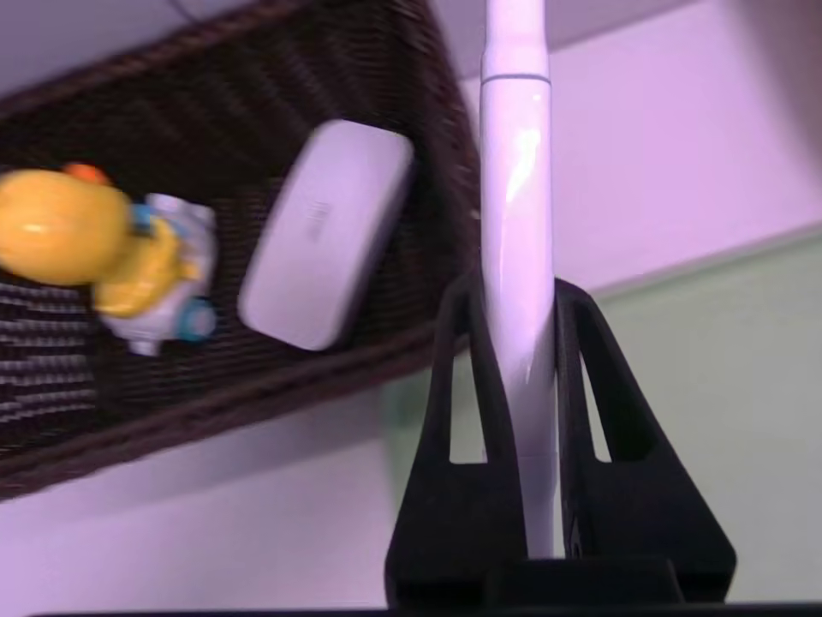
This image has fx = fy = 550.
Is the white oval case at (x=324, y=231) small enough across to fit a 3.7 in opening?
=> Yes.
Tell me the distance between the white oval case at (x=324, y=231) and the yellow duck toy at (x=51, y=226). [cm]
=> 12.0 cm.
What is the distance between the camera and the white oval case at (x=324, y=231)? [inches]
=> 11.8 in.
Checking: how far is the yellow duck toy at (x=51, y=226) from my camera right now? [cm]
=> 23.9 cm.
